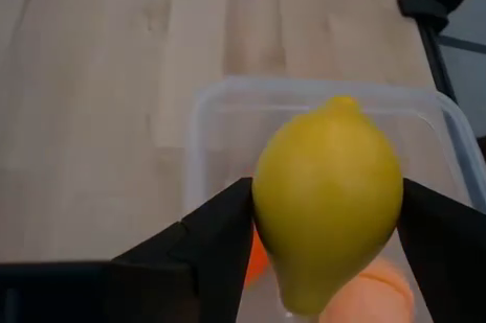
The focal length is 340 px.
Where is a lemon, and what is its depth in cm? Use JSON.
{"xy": [328, 185], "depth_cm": 8.6}
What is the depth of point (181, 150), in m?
0.227
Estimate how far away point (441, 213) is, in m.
0.079
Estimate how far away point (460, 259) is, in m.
0.071
